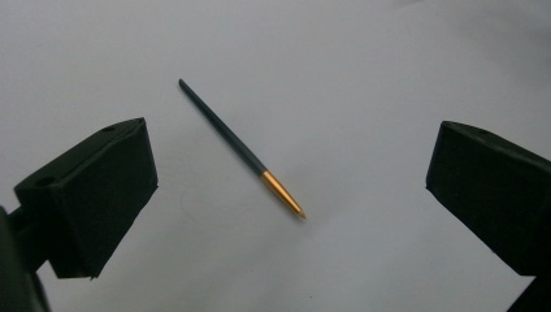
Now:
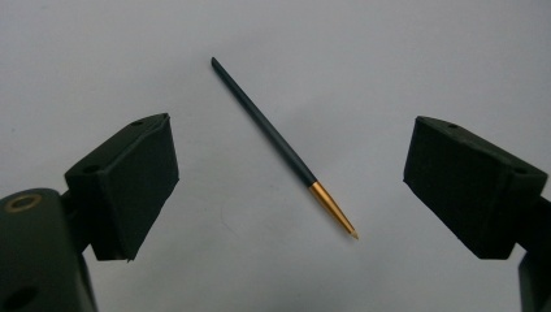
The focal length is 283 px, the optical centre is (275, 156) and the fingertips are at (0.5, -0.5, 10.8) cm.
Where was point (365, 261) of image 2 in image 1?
[314, 239]
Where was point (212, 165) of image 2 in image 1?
[175, 162]
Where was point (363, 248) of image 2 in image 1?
[312, 228]
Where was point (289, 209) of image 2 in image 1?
[243, 196]
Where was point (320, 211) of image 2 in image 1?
[271, 197]
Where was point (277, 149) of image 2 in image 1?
[234, 148]
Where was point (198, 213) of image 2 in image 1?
[159, 202]
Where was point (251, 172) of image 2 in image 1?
[210, 166]
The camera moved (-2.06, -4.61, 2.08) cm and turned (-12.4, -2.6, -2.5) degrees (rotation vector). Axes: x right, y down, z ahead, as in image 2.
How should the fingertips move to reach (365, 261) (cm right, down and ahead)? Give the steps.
Same point in image 1: (314, 239)
Lens distortion: small
With the camera's turn undone = (314, 239) rotated by (12.4, 2.6, 2.5) degrees = (323, 178)
Parallax in y = 178 - 261 = -83 px
Pixels from centre = 178 - 156 = 22 px
Depth = (focal length · move down - pixels from centre · move ahead) / parallax = (283 · (-4.61) - 22 · 2.08) / (-83) = (-1304.63 - 45.76) / (-83) = -1350.39 / (-83) = 16.3 cm
Right of the camera = (x - centre x) · depth / focal length = (365 - 275) · 16.3 / 283 = 5.2 cm
Down from the camera = (y - centre y) · depth / focal length = (261 - 156) · 16.3 / 283 = 6.0 cm
Offset = (right, down, depth) - fingertips = (5.2, 6.0, 16.3) - (0.5, -0.5, 10.8) = (4.7, 6.5, 5.5) cm
Between the fingers? no
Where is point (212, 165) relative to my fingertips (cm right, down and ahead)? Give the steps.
Same point in image 1: (175, 162)
Lens distortion: small
With the camera's turn undone = (175, 162) rotated by (12.4, 2.6, 2.5) degrees = (189, 96)
Parallax in y = 96 - 165 = -69 px
Pixels from centre = 96 - 156 = -60 px
Depth = (focal length · move down - pixels from centre · move ahead) / parallax = (283 · (-4.61) - (-60) · 2.08) / (-69) = (-1304.63 - (-124.8)) / (-69) = -1179.83 / (-69) = 17.1 cm
Right of the camera = (x - centre x) · depth / focal length = (212 - 275) · 17.1 / 283 = -3.8 cm
Down from the camera = (y - centre y) · depth / focal length = (165 - 156) · 17.1 / 283 = 0.5 cm
Offset = (right, down, depth) - fingertips = (-3.8, 0.5, 17.1) - (0.5, -0.5, 10.8) = (-4.3, 1.0, 6.3) cm
Between the fingers? no
